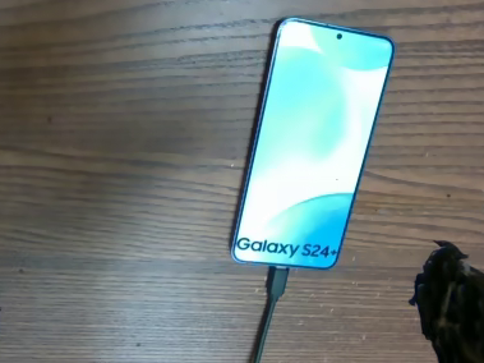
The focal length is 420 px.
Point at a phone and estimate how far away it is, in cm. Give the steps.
Pixel: (330, 60)
Opposite edges: (287, 266), (337, 27)
Span in the image = sqrt((337 - 287)^2 + (266 - 27)^2) = 244 px
Real span ≈ 15.6 cm
Depth = focal length * real span / span in the image = 420 * 15.6 / 244 = 26.9 cm
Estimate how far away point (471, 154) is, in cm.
28.6
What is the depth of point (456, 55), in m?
0.267
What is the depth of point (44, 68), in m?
0.235
